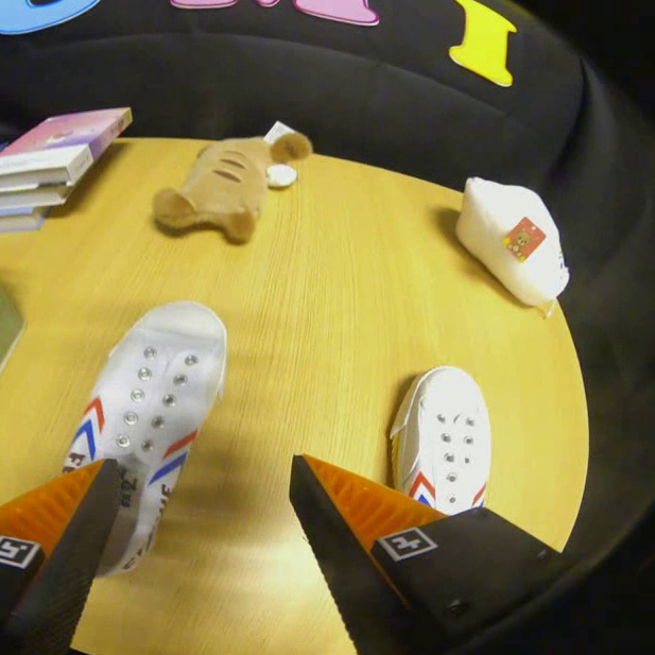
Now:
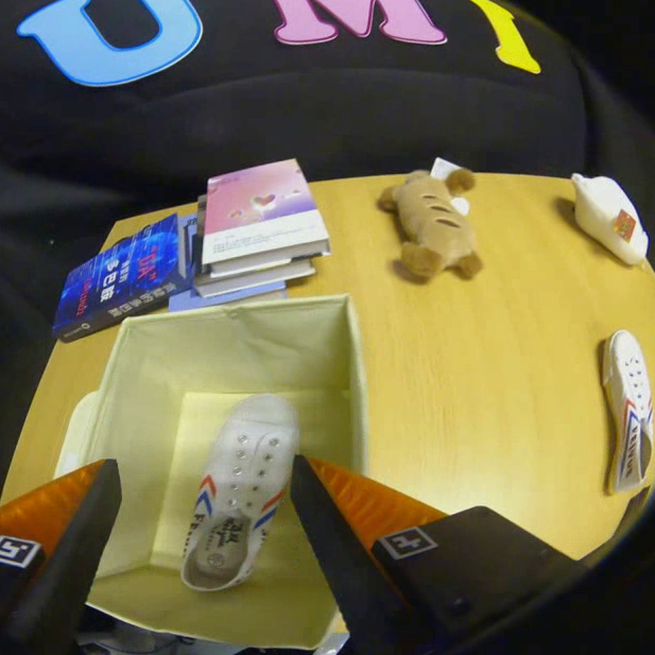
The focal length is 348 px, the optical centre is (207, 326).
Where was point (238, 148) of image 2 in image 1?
[94, 95]
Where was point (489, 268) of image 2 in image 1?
[268, 239]
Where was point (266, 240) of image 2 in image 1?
[24, 164]
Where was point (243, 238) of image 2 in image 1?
[12, 161]
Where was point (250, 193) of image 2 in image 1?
[57, 130]
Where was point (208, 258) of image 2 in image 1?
out of view
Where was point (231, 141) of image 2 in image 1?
[97, 89]
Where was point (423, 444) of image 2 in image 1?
[56, 396]
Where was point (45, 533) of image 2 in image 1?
on the gripper
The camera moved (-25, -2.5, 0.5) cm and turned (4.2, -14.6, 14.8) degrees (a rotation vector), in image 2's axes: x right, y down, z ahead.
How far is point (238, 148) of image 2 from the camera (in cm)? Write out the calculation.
Same point in image 1: (94, 95)
Lens distortion: too large to triangulate
Depth: about 60.5 cm
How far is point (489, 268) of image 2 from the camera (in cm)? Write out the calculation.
Same point in image 1: (268, 239)
Lens distortion: too large to triangulate
Depth: about 36.3 cm
